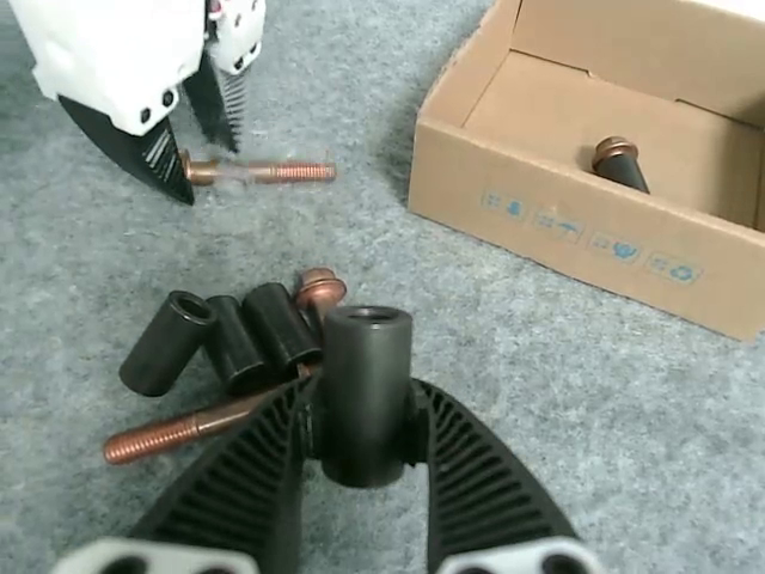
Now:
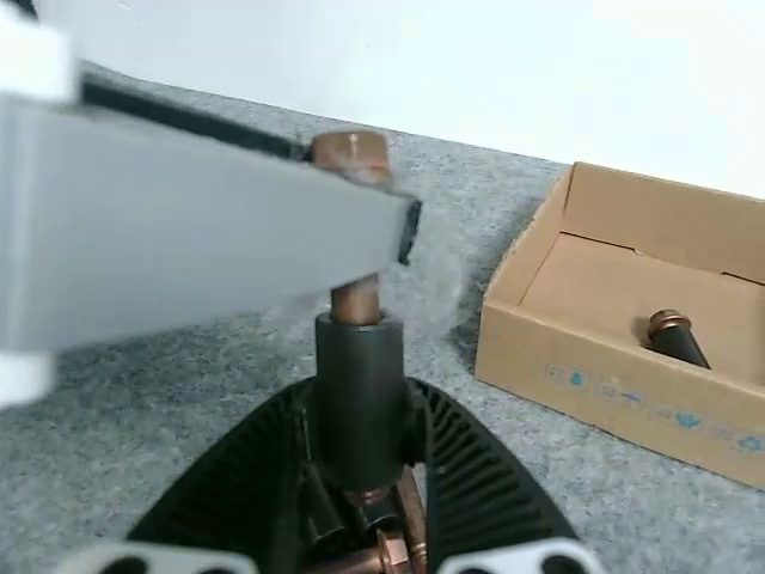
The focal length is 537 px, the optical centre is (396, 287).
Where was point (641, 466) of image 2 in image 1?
[571, 298]
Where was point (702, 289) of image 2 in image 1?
[652, 117]
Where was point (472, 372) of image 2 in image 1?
[405, 204]
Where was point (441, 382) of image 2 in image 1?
[371, 215]
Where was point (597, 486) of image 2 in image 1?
[526, 317]
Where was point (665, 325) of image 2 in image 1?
[611, 153]
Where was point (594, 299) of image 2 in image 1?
[540, 126]
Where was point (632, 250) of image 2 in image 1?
[586, 72]
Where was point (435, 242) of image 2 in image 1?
[369, 57]
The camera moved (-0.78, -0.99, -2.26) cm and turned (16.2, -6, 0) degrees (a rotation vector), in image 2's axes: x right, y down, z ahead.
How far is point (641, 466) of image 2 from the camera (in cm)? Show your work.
Match in image 1: (571, 298)
Lens distortion: small
Corrected for the turn = (571, 298) rotated by (-16.2, 6, 0) degrees = (646, 459)
Disparity in y = 459 − 466 = -7 px, too small to triangulate
Depth by eye ≈ 22.5 cm
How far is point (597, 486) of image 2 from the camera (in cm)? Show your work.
Match in image 1: (526, 317)
Lens distortion: small
Corrected for the turn = (526, 317) rotated by (-16.2, 6, 0) degrees = (597, 480)
Disparity in y = 480 − 486 = -6 px, too small to triangulate
Depth by eye ≈ 21.9 cm
